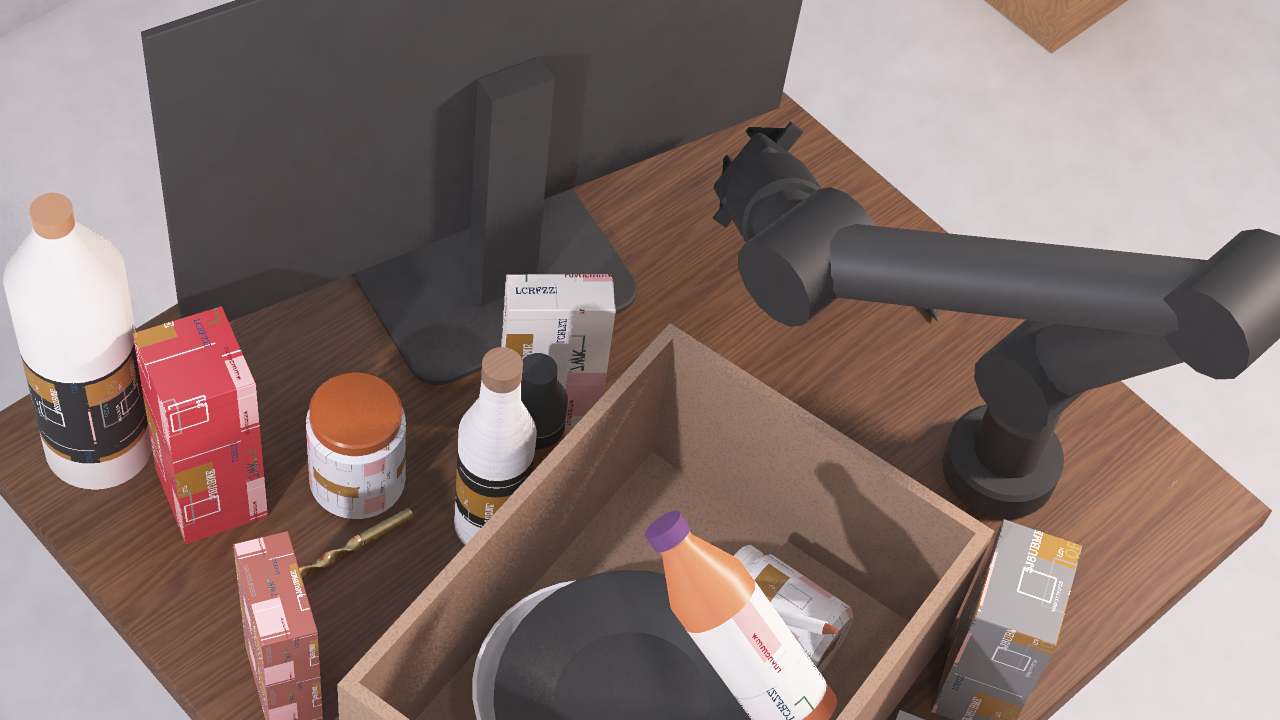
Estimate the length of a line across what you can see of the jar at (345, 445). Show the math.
Real size: about 7.7 cm
Edge pixels: (307, 445), (405, 445)
Size in pixels = 405 - 307 = 98 px
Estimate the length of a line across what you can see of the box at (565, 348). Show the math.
Real size: about 8.8 cm
Edge pixels: (501, 344), (609, 351)
Size in pixels = sqrt((609 - 501)^2 + (351 - 344)^2) = 108 px
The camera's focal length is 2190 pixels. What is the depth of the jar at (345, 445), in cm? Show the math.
Depth = focal length * real size / size in pixels = 2190 * 7.7 / 98 = 172.1 cm
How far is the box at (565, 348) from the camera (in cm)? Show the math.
Depth = focal length * real size / size in pixels = 2190 * 8.8 / 108 = 178.4 cm
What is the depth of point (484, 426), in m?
1.655
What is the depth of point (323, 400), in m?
1.725
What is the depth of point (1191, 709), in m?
2.762
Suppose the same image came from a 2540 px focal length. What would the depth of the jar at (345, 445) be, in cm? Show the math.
Depth = focal length * real size / size in pixels = 2540 * 7.7 / 98 = 199.6 cm
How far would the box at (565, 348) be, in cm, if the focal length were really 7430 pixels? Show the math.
Depth = focal length * real size / size in pixels = 7430 * 8.8 / 108 = 605.4 cm
